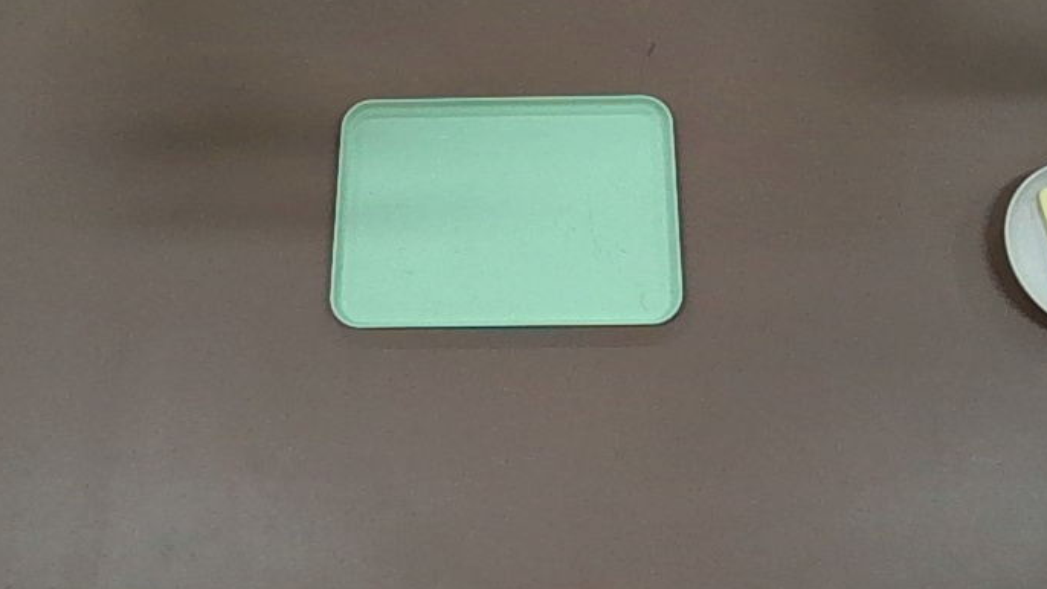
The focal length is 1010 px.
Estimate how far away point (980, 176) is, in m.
1.140
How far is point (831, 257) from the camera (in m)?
1.109
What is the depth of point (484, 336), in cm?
108.4
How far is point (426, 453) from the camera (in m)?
1.044
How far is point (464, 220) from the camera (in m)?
1.129
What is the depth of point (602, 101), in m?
1.175
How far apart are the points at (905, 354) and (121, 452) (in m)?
0.831
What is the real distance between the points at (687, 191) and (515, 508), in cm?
39.0
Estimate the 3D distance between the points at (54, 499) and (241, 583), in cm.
21.7
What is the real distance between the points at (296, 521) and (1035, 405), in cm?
77.2
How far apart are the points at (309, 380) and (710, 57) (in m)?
0.590
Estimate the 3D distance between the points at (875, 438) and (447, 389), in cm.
44.7
